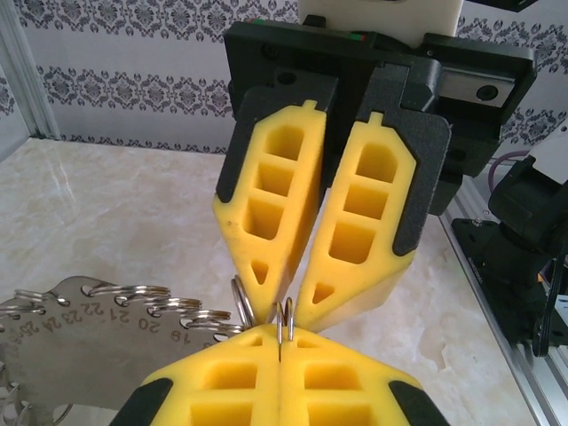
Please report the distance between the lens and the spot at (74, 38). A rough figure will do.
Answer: 598 mm
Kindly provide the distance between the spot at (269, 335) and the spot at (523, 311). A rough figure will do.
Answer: 422 mm
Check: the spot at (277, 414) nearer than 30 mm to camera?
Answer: No
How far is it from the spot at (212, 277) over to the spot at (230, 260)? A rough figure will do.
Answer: 33 mm
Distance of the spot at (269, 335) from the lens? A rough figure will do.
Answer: 84 mm
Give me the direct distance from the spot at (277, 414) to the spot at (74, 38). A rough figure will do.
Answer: 731 mm
